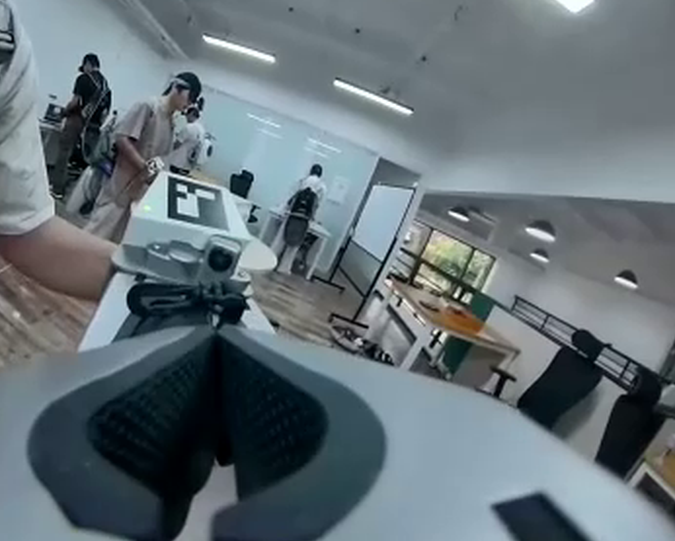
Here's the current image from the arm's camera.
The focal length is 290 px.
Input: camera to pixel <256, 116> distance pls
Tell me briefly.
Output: The distance between the lens and pixel <256, 116> is 3.741 m.
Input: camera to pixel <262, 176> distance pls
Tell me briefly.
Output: The distance between the lens and pixel <262, 176> is 3.925 m.
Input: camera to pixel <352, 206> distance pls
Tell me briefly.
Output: The distance between the lens and pixel <352, 206> is 4.440 m.
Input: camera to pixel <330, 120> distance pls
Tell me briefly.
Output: The distance between the lens and pixel <330, 120> is 4.135 m.
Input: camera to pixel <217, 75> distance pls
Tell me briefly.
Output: The distance between the lens and pixel <217, 75> is 3.492 m.
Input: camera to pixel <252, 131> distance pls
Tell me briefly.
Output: The distance between the lens and pixel <252, 131> is 3.769 m.
